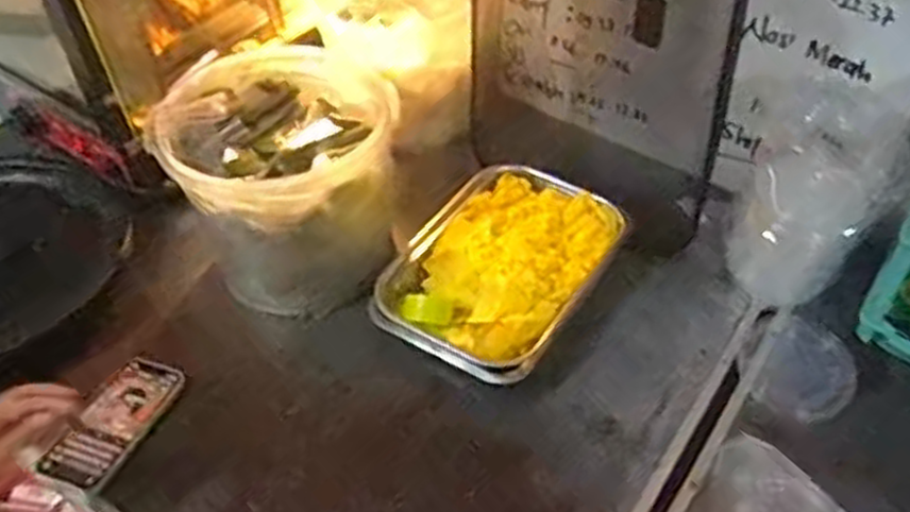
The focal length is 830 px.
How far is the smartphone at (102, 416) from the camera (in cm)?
85.5
